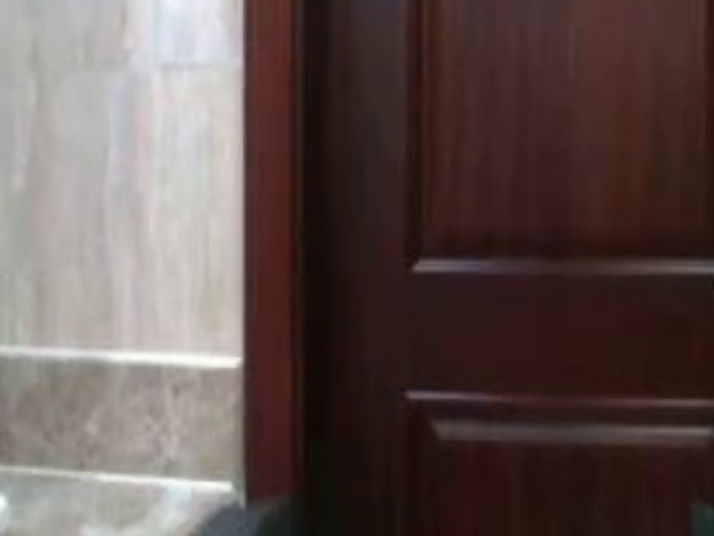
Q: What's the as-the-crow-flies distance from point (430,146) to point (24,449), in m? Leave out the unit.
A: 0.622
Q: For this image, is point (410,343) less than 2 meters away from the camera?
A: yes
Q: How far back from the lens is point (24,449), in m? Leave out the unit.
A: 1.188
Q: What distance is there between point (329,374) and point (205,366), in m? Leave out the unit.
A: 0.174
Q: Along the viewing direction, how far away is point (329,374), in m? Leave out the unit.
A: 1.203
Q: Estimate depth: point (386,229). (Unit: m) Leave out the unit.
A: 1.184
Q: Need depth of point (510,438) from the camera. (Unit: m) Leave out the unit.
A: 1.149
